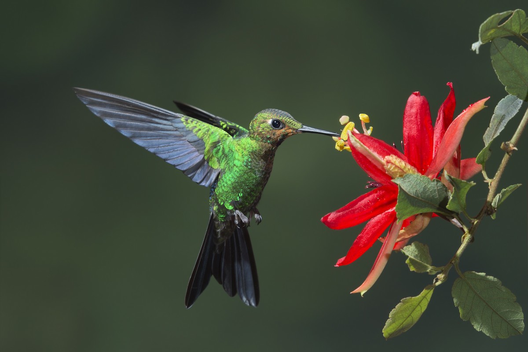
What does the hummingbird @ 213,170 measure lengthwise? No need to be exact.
The longest side of the hummingbird @ 213,170 is approximately 14 cm.
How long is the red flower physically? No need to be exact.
Taking its longest dimension, the red flower measures about 8 cm.
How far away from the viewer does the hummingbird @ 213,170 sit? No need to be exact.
The distance from the camera to the hummingbird @ 213,170 is 51 cm.
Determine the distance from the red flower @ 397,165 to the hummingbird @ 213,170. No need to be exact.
The estimated distance from the hummingbird @ 213,170 to the red flower @ 397,165 is 16 cm.
